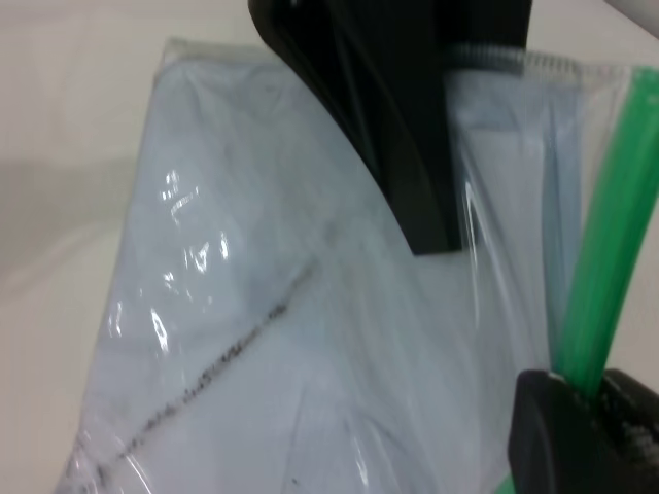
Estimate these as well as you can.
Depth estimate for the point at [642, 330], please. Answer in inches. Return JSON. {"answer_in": 11.5}
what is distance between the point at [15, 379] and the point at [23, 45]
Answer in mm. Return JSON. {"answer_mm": 298}
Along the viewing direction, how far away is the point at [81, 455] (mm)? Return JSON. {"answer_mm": 312}
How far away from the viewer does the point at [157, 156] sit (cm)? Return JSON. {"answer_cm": 40.7}
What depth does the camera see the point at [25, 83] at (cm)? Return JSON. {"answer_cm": 47.3}
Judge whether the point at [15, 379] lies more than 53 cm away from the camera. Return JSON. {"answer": false}
